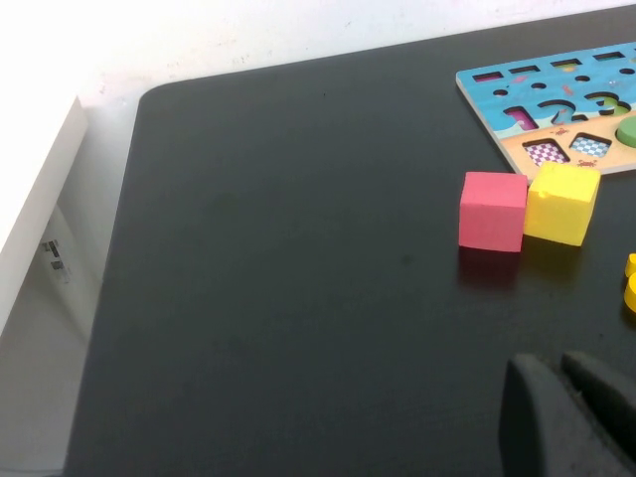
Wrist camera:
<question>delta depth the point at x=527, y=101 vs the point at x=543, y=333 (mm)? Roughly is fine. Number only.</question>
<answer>186</answer>
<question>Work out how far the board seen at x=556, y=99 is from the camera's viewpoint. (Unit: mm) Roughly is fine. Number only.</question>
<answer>512</answer>
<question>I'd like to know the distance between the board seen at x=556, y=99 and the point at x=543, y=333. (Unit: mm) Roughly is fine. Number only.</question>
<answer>260</answer>
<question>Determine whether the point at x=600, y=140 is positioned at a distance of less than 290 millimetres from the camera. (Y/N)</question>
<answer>N.</answer>
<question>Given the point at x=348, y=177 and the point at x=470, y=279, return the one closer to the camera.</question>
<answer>point at x=470, y=279</answer>
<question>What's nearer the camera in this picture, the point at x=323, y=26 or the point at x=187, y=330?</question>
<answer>point at x=187, y=330</answer>
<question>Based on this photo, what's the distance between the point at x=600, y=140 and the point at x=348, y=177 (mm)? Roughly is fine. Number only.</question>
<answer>192</answer>
